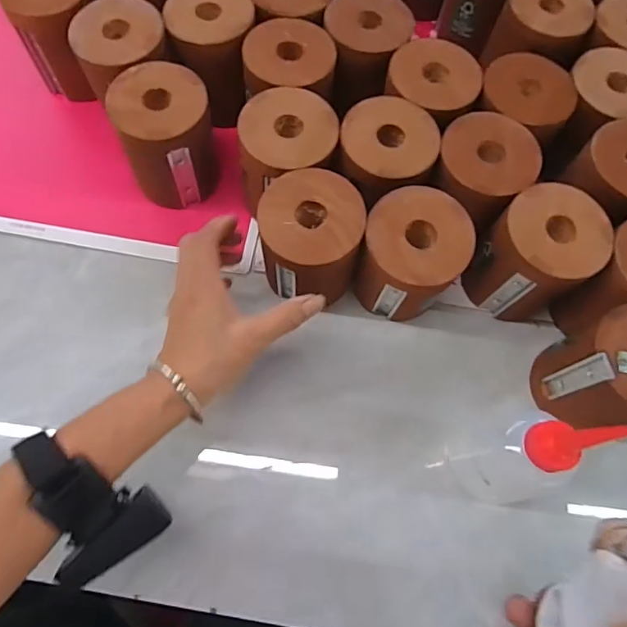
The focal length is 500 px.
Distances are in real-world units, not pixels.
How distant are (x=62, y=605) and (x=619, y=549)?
1.560ft

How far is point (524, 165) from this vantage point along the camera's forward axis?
39.5 cm

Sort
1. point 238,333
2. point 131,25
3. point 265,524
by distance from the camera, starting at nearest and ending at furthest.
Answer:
1. point 238,333
2. point 265,524
3. point 131,25

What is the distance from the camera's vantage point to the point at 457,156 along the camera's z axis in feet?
1.30

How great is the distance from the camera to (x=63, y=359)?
0.43m

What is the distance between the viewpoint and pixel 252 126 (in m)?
0.39

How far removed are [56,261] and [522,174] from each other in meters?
0.40

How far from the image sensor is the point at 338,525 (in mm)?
390

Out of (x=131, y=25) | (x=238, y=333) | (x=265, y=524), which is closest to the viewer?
(x=238, y=333)

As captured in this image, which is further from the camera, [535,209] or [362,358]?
[362,358]

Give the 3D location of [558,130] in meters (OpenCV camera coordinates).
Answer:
(0.216, -0.162, 0.448)

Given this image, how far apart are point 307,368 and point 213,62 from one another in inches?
10.97

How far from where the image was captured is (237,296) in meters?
0.46

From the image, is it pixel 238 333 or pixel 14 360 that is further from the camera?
pixel 14 360

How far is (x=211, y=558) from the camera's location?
0.37 metres

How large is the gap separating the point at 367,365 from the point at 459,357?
0.08 m

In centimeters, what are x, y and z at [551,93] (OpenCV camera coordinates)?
(20.1, -18.7, 42.8)

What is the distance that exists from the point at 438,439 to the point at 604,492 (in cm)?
14.0

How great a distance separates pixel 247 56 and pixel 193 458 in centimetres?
33.2

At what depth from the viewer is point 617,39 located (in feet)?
1.47

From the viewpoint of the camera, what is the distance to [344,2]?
448mm

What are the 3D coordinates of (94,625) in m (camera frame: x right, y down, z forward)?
(-0.211, 0.299, 0.485)

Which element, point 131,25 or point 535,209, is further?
point 131,25
